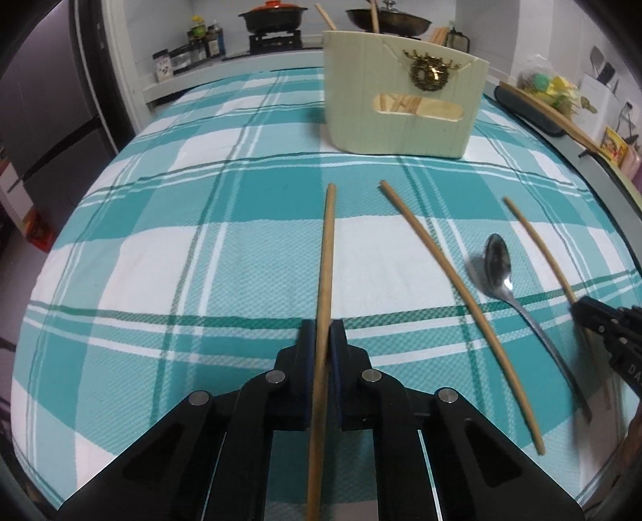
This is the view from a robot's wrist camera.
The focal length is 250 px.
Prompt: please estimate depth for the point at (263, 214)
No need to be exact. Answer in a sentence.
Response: From the look of it, the point at (263, 214) is 18 cm from the camera.

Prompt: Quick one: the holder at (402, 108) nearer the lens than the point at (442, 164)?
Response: yep

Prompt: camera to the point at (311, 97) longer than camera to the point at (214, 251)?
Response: yep

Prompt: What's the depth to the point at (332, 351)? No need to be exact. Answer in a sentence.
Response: From the lens, the point at (332, 351) is about 10 cm away.

